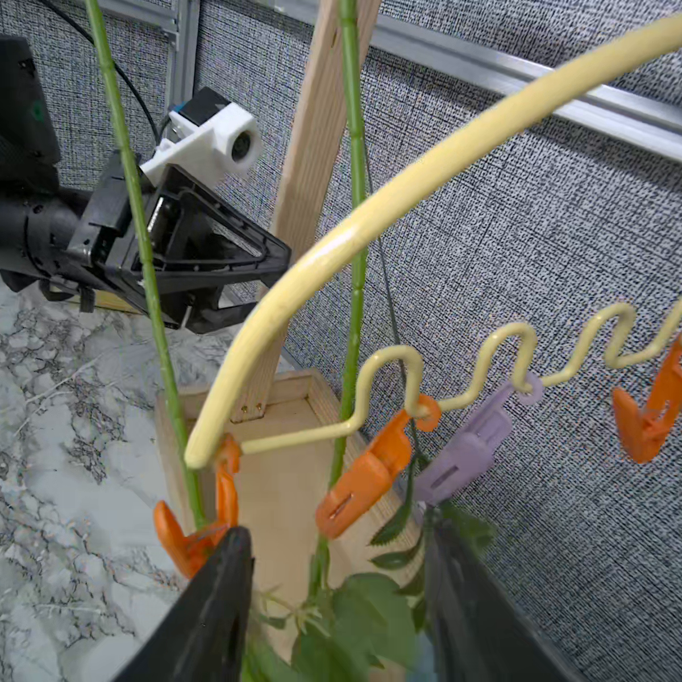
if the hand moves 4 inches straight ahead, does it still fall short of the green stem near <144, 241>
yes
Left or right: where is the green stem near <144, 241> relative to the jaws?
left
